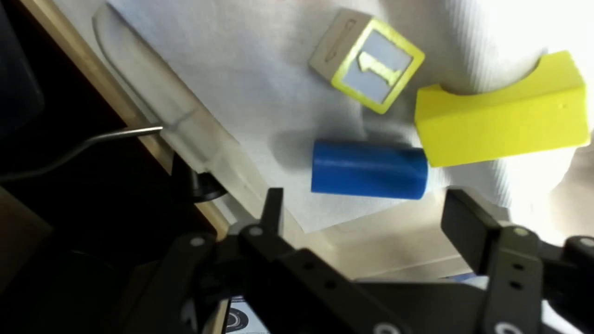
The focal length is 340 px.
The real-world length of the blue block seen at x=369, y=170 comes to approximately 2.4in.
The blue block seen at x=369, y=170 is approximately 1.2in in width.
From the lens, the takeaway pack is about 9.8in away.
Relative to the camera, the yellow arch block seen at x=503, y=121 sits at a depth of 5.5in.
